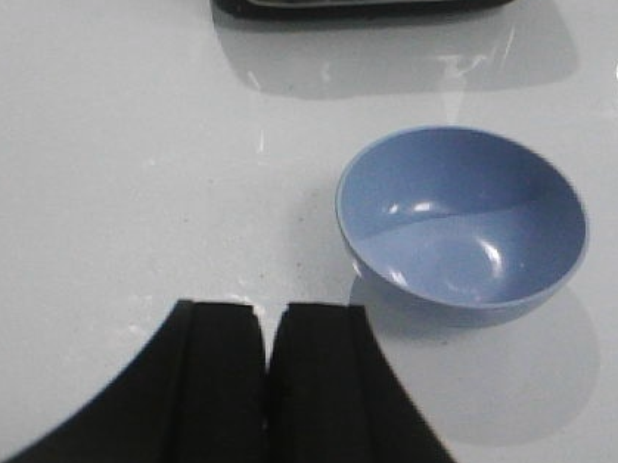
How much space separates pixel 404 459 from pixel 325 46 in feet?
1.73

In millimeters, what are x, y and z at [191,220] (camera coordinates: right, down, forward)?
(-75, -7, 461)

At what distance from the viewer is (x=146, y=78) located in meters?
0.55

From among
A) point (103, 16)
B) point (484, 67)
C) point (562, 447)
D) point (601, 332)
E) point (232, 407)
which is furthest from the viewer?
point (103, 16)

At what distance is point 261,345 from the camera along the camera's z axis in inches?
4.02

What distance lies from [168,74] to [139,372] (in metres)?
0.49

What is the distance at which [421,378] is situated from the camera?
1.293 feet

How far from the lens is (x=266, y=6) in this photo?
0.57 metres

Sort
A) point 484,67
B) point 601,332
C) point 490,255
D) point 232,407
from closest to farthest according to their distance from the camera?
point 232,407 → point 601,332 → point 490,255 → point 484,67

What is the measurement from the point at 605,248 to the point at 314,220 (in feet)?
0.57

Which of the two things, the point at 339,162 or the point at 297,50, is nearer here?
the point at 339,162

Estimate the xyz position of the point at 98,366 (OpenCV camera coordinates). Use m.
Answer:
(-0.114, 0.073, 0.393)

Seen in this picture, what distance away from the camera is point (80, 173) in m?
0.48

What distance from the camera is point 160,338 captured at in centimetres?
9.9

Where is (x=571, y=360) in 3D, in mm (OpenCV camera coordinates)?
(140, 68, 403)

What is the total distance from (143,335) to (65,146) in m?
0.17

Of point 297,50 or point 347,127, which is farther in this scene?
point 297,50

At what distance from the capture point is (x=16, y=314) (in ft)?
1.36

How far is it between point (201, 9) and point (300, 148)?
19.1cm

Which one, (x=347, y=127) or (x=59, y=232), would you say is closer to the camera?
(x=59, y=232)

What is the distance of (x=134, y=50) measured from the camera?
0.57 m

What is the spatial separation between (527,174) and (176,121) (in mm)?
245

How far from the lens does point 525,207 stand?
1.429 ft
